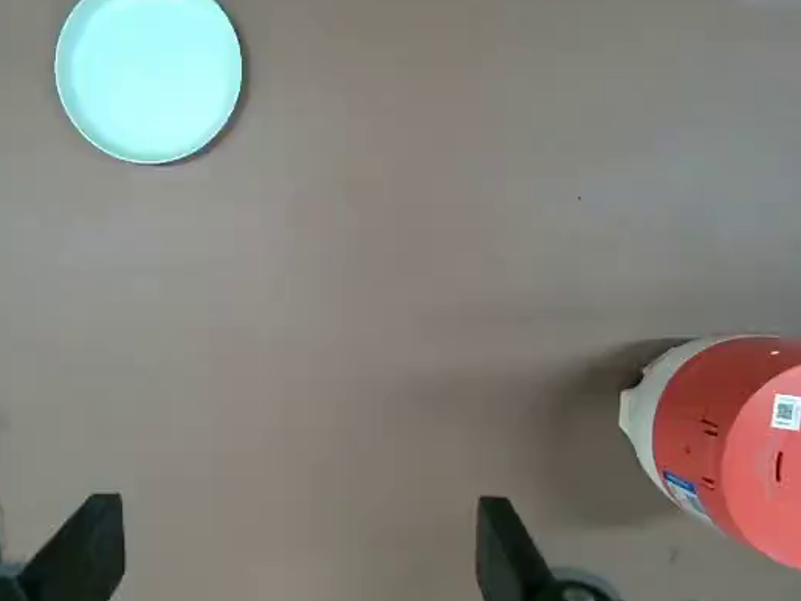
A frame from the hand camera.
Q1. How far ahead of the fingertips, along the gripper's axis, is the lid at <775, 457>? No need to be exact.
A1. 11 in in the pointing direction.

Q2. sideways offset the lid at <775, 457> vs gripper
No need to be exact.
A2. Probably 13 in right.

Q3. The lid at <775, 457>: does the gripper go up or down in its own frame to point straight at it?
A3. You'd move down.

